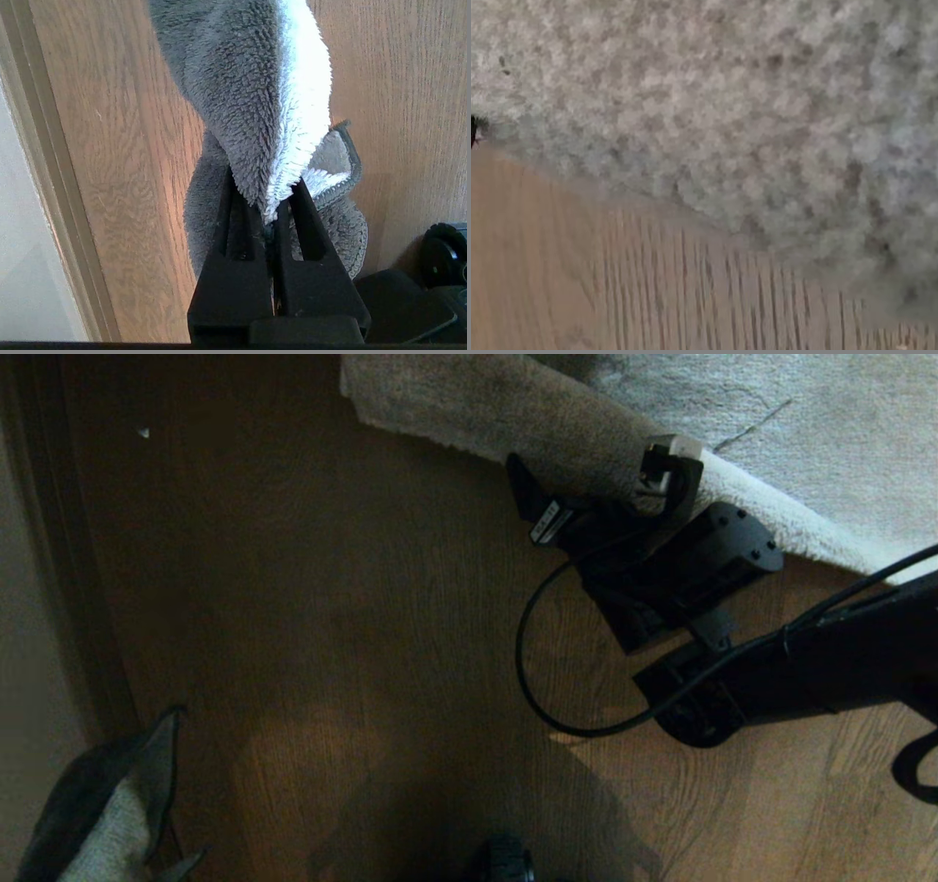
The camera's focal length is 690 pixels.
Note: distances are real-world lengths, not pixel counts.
distance the spot at column 715, row 348 to the spot at column 574, row 339 ... 6.9 centimetres
the spot at column 907, row 342 or the spot at column 574, row 339 in front ... The spot at column 907, row 342
nearest pick (the spot at column 576, row 320, the spot at column 808, row 330) ... The spot at column 808, row 330
measured distance the spot at column 808, row 330 to the spot at column 907, row 342 ... 3.3 centimetres
the spot at column 663, row 268 range from camera ... 26.5 centimetres
direct distance the spot at column 728, row 299–the spot at column 663, row 268 ... 3.0 centimetres
estimated depth of the spot at column 728, row 299 ... 24.9 centimetres
